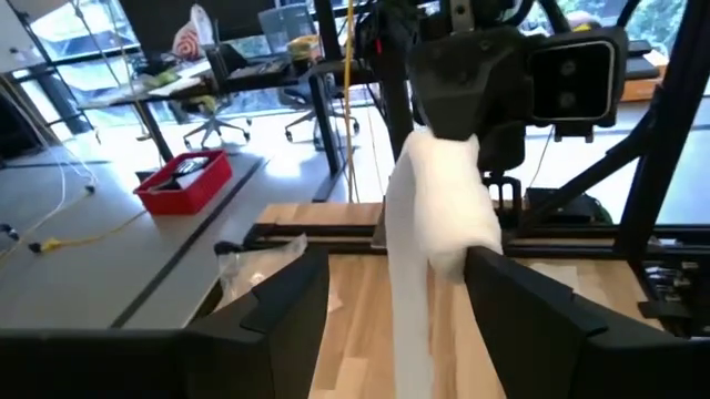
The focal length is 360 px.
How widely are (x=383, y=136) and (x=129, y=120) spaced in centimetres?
297.0

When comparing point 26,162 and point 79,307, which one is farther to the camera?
point 26,162

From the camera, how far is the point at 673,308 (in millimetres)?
522

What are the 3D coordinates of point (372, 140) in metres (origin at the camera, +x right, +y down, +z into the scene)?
(0.113, -0.515, 2.925)

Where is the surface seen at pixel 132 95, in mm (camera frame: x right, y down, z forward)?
(-1436, -685, 2260)

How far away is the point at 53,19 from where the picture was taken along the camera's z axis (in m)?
3.332

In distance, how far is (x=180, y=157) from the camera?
286.1cm

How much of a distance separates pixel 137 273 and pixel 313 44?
167.0 cm

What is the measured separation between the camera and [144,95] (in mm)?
2217

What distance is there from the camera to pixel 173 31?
3286 mm

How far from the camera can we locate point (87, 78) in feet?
11.907

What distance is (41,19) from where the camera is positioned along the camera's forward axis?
3341mm

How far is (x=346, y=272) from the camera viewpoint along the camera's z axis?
0.714 metres

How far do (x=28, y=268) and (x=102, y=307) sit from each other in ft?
2.946

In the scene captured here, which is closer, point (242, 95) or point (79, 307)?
point (79, 307)

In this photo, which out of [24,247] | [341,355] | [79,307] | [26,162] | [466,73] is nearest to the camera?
[466,73]

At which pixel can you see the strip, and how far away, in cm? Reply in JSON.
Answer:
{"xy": [436, 211], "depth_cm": 12.4}

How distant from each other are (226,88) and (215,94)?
12.7cm
